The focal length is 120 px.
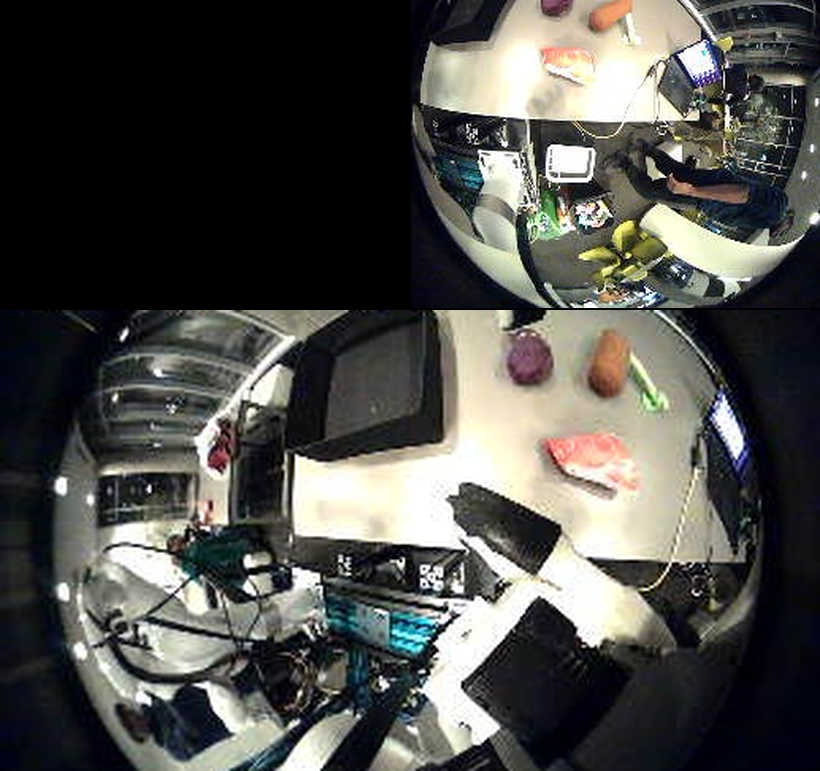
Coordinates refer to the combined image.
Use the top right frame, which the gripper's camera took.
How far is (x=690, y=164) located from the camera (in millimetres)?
2487

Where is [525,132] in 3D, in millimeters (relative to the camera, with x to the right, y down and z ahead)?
(-517, -80, 598)

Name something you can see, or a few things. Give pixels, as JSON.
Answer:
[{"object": "table", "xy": [508, 77]}]

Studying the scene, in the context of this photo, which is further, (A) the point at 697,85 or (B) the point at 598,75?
(A) the point at 697,85

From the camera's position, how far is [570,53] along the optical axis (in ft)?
0.751

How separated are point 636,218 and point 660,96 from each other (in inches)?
90.62

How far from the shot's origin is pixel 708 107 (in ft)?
6.033

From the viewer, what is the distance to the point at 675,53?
17.19 inches

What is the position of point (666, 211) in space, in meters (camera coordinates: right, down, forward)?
(0.923, 1.169, 2.178)

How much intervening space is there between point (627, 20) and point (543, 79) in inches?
14.98

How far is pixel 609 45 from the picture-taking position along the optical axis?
31.3cm

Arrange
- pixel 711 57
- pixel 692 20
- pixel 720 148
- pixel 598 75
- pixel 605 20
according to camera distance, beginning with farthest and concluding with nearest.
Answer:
1. pixel 720 148
2. pixel 692 20
3. pixel 711 57
4. pixel 598 75
5. pixel 605 20

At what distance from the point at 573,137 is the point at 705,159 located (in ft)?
12.188

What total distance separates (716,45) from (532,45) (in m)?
2.563

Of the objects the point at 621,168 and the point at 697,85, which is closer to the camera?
the point at 697,85

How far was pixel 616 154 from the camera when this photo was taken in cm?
137.9

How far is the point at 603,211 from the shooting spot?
1.295 meters

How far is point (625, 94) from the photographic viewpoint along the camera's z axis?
1.426 ft
